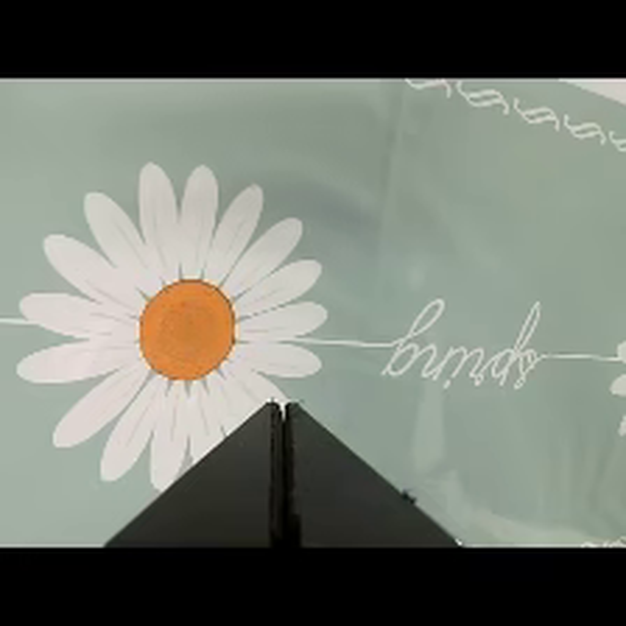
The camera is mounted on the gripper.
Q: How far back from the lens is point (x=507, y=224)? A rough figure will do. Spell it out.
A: Thirty-two centimetres
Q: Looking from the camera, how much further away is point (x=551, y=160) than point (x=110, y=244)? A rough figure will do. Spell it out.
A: Ten centimetres
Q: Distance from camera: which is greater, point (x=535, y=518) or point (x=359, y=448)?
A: Point (x=535, y=518)
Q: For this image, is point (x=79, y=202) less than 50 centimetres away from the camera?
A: Yes
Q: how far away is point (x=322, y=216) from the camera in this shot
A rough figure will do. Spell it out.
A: Twenty-seven centimetres
